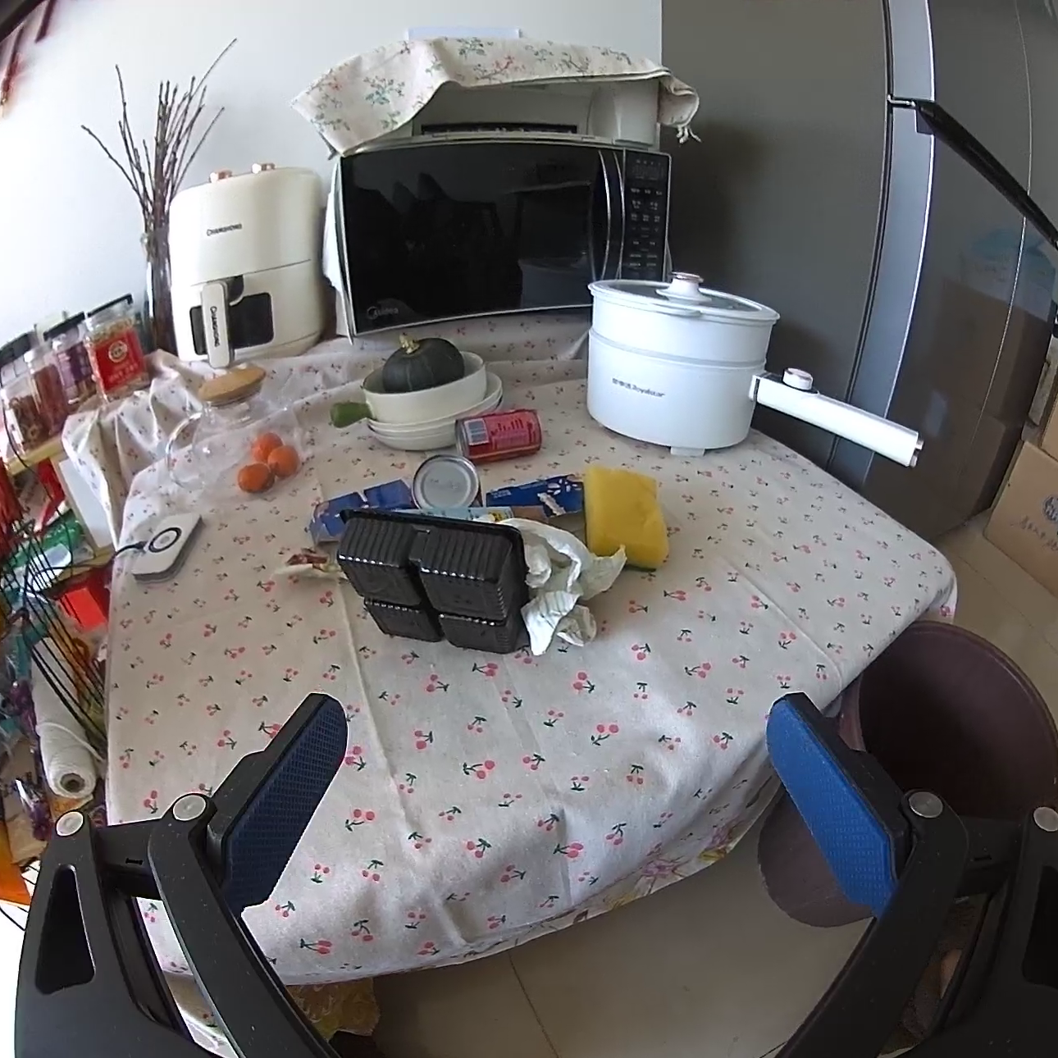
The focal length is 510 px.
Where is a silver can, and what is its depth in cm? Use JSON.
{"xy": [446, 485], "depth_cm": 36.4}
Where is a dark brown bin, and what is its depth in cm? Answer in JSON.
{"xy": [957, 739], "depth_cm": 39.8}
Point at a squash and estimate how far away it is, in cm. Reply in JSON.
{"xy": [422, 367], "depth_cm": 52.9}
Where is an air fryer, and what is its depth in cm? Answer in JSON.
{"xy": [243, 262], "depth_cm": 48.4}
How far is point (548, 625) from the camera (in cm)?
30.6
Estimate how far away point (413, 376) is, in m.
0.53
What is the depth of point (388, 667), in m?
0.33
